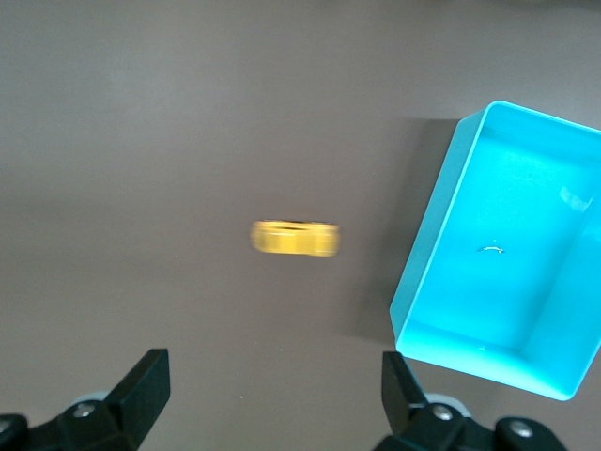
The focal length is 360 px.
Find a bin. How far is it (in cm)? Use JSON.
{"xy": [423, 256], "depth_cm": 46.1}
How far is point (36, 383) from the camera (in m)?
0.602
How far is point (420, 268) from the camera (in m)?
0.464
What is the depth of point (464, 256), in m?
0.531
